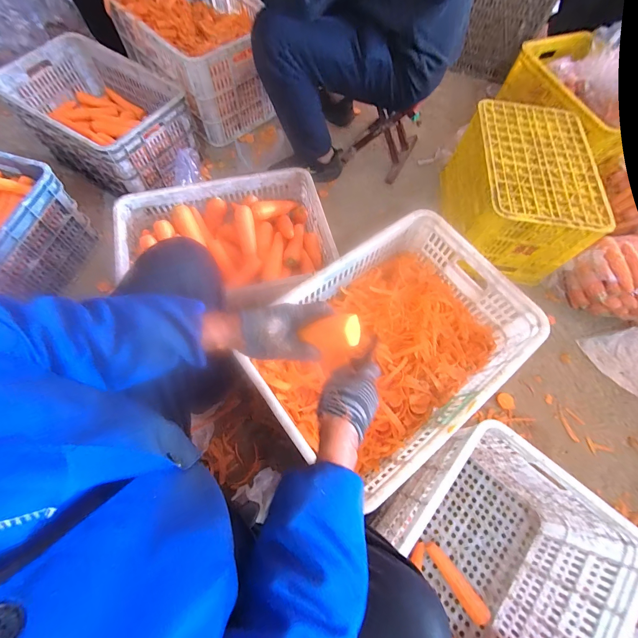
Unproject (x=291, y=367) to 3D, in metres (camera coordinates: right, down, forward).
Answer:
(-0.066, 0.118, 0.748)

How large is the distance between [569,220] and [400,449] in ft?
2.65

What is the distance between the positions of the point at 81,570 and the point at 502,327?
0.90 metres

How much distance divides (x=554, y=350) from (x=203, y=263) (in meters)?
1.16

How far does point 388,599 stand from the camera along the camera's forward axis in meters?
0.35

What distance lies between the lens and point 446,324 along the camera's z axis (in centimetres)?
82.4

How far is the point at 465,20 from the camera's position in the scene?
2.704 ft

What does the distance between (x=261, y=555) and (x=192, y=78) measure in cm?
135.8

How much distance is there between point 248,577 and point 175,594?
13.7cm

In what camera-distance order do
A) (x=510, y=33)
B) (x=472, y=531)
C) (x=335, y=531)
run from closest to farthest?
(x=335, y=531), (x=472, y=531), (x=510, y=33)

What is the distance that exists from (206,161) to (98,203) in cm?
42.7

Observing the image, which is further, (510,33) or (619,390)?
(510,33)

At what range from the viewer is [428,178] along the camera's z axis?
1.32 meters

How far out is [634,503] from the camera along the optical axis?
86.8 centimetres

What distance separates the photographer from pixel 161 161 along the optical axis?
1070mm

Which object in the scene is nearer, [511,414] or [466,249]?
[466,249]

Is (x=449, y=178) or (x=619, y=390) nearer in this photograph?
(x=619, y=390)

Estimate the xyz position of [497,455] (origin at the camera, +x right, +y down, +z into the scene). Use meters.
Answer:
(0.435, 0.333, 0.741)

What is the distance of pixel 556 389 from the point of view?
3.294ft

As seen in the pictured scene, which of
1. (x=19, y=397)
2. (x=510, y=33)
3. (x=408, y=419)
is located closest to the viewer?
(x=19, y=397)

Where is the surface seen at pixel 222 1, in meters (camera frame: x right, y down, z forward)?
(-0.404, -1.326, 1.270)

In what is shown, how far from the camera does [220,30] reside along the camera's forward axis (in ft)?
3.92

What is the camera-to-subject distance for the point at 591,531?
2.207ft
